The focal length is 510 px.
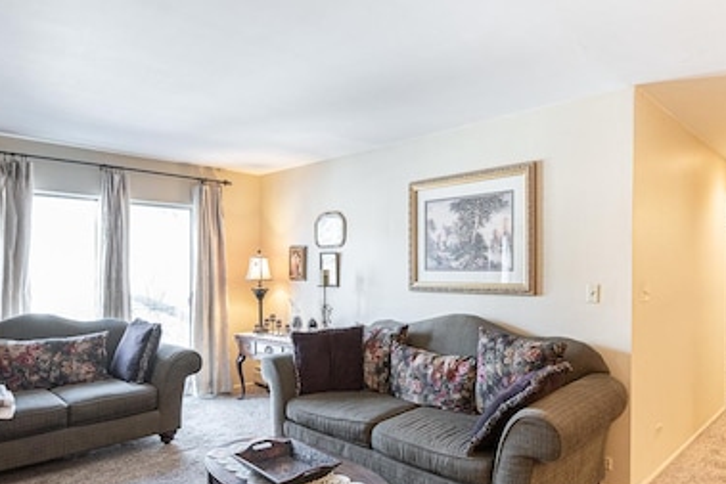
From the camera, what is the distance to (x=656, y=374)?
320cm

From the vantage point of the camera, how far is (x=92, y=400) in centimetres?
367

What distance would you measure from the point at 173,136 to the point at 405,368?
2.71 meters

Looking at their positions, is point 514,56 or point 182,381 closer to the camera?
point 514,56

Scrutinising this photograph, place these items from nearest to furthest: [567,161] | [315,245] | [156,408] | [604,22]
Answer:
1. [604,22]
2. [567,161]
3. [156,408]
4. [315,245]

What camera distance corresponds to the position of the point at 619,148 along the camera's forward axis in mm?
3020

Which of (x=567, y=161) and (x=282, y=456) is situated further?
(x=567, y=161)

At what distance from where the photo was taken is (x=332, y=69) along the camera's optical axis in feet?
9.59

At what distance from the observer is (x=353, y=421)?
3120 mm

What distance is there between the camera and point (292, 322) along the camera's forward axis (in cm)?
551

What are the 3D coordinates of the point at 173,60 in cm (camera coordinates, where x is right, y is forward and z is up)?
(-99, 286, 95)

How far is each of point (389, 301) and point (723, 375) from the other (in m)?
3.26

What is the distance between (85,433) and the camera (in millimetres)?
3625

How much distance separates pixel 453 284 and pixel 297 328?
2.11 m

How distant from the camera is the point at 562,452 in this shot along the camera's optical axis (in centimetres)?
220

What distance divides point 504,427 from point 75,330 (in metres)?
3.68

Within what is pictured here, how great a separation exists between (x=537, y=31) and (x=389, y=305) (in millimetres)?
2657

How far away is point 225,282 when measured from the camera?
5.62m

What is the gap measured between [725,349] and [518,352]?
2.97 m

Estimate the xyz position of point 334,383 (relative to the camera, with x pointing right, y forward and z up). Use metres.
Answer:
(-0.20, 3.73, -1.05)

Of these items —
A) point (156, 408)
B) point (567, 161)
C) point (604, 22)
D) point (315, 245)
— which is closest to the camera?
point (604, 22)

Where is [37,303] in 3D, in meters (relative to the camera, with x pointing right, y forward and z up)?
(-2.81, 4.69, -0.55)

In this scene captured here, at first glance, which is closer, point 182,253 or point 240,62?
point 240,62
